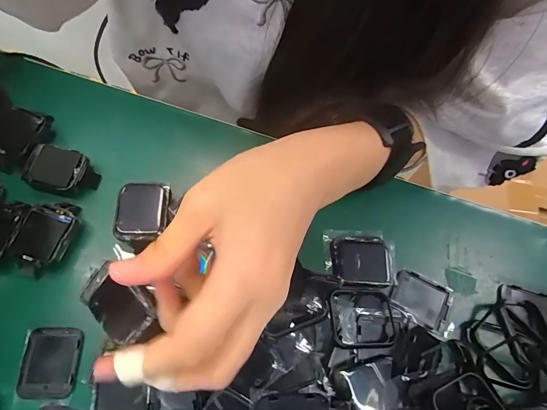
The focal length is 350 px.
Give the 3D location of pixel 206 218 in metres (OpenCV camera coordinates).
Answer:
(-0.032, 0.007, 0.166)

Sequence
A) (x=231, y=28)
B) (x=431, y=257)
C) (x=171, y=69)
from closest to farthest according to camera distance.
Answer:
(x=231, y=28), (x=431, y=257), (x=171, y=69)

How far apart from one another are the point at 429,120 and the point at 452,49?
50 mm

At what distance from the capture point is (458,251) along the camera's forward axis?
25.8 cm

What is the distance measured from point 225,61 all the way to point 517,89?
19.1 cm

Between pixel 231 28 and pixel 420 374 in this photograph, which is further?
pixel 231 28

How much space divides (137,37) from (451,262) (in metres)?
0.308

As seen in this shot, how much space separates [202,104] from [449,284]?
0.922ft

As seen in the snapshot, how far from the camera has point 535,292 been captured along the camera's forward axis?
25.0 cm

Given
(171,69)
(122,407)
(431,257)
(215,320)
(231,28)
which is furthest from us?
(171,69)

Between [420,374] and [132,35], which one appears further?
[132,35]

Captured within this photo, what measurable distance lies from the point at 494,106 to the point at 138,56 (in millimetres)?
278

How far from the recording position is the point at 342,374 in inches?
8.10

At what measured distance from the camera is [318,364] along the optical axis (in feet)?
0.677

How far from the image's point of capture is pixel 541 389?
0.220m

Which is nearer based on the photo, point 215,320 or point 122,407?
point 215,320

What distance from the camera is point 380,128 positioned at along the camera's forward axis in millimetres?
225

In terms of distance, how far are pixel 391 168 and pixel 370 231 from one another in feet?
0.169

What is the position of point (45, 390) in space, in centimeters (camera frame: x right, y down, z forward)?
(-13.8, 11.3, 20.9)

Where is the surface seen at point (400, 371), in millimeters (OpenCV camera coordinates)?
(77, 101, 210)

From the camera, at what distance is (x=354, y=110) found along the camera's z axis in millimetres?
243

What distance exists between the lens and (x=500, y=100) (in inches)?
7.80

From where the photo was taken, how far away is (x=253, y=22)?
221 mm
